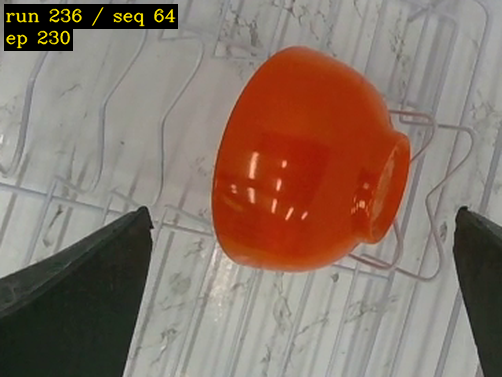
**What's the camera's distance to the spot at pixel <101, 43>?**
31.2cm.

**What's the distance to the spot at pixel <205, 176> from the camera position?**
32.7cm.

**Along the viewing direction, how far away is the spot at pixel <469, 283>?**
13.2cm.

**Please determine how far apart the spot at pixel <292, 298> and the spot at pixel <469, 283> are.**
21.5cm.

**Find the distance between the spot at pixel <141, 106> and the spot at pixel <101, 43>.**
4.2cm.

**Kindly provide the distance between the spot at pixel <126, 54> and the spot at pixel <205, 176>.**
8.4cm.

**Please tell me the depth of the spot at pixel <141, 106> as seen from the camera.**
31.9cm.

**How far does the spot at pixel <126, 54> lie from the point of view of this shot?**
31.5cm.

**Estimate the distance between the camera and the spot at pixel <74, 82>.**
31.2cm.

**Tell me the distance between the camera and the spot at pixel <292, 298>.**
34.1cm.

